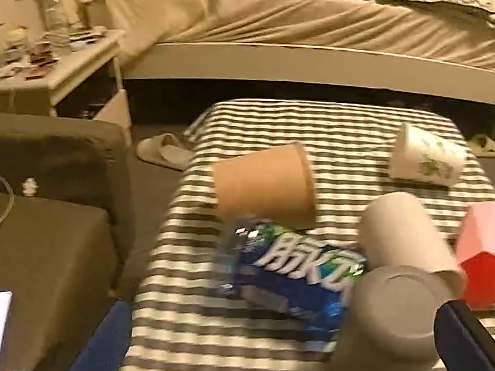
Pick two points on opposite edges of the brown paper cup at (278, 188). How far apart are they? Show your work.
Actual size ≈ 8.5 cm
Endpoints: (216, 196), (313, 184)
Apparent size = √((313 − 216)² + (196 − 184)²) = 98 px
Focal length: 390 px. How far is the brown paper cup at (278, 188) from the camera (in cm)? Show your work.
Depth = focal length × actual size ÷ apparent size = 390 × 8.5 ÷ 98 = 33.8 cm
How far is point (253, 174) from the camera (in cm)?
34.1
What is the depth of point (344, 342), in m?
0.220
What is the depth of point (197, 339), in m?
0.288
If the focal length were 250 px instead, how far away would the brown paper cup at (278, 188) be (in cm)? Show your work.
Depth = focal length × actual size ÷ apparent size = 250 × 8.5 ÷ 98 = 21.7 cm
